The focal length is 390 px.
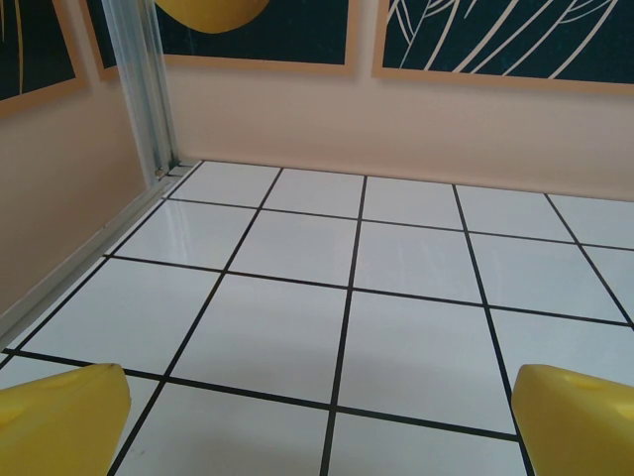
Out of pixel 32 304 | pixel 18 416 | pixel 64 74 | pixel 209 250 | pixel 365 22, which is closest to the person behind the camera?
pixel 18 416

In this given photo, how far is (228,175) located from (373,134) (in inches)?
7.03

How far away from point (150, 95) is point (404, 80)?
0.975 feet

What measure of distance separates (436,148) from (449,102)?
0.174 feet

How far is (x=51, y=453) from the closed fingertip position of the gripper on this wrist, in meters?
0.05

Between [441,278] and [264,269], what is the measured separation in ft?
0.46

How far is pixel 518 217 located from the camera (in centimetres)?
38.9

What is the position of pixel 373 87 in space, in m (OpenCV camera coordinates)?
(0.066, -0.172, 0.441)

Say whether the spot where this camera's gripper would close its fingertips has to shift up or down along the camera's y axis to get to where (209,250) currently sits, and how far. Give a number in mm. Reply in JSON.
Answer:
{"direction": "up", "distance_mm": 25}

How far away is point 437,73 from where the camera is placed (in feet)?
1.39

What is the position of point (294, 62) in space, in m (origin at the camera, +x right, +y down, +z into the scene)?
(-0.023, -0.200, 0.441)

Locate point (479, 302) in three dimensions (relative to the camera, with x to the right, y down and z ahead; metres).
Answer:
(0.121, 0.046, 0.288)

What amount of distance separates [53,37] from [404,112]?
0.35 meters

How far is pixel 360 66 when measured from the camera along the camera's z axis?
1.416 feet

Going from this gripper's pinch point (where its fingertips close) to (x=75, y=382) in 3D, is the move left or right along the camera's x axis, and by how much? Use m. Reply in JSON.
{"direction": "left", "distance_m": 0.051}

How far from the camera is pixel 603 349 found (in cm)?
25.3

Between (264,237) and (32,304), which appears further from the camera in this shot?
(264,237)

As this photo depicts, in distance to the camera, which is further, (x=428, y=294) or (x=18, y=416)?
(x=428, y=294)

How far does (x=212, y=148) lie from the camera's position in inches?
20.17

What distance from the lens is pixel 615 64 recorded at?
39.0cm

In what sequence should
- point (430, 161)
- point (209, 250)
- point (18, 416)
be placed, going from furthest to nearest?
point (430, 161), point (209, 250), point (18, 416)

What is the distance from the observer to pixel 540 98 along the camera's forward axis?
41.7 cm

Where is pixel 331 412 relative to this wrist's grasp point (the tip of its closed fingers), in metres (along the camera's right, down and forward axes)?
(0.008, 0.060, 0.120)

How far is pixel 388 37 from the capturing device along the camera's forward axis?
0.41 metres

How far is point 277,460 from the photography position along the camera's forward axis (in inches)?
7.53

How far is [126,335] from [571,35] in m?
0.48
